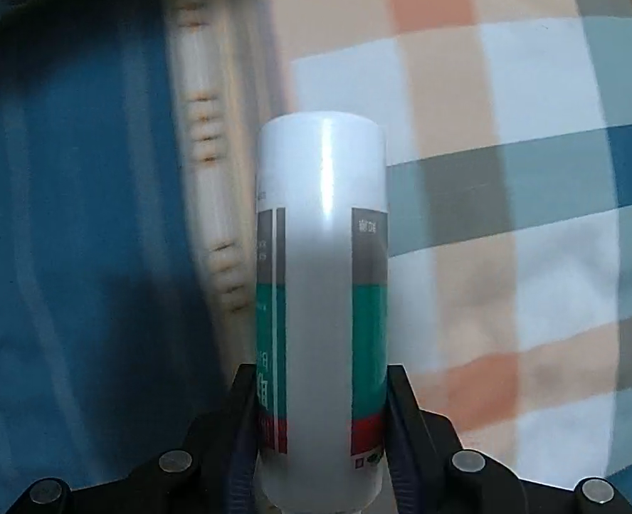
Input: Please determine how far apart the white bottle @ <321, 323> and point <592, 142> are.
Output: 11.0 cm or so.
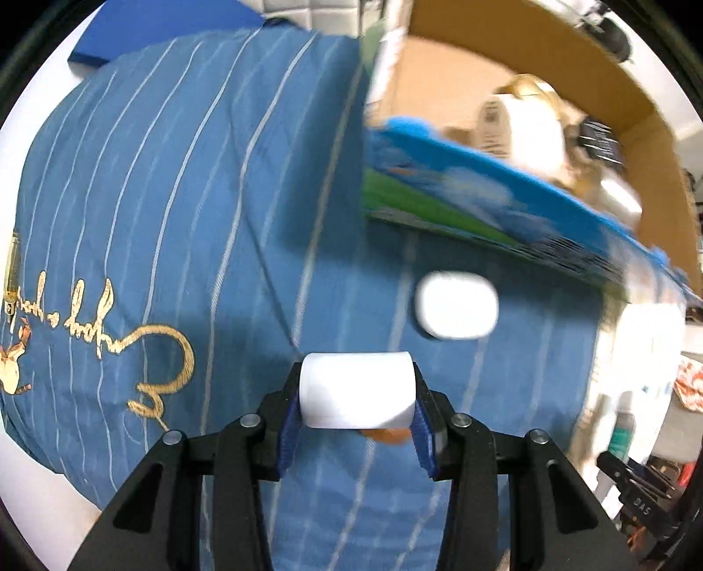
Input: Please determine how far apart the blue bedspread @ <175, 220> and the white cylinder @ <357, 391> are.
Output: 19.0 cm or so.
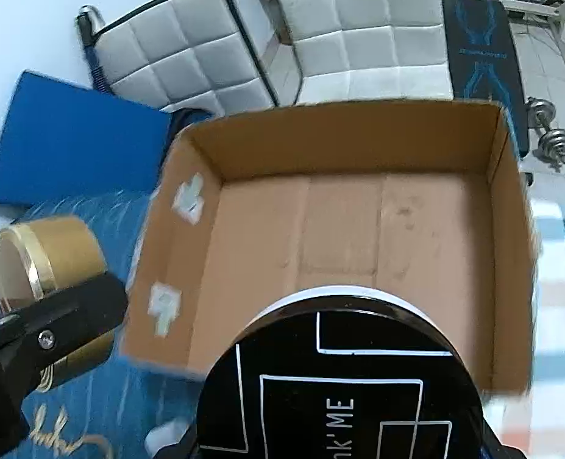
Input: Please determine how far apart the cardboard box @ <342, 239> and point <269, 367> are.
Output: 31.3 cm or so.
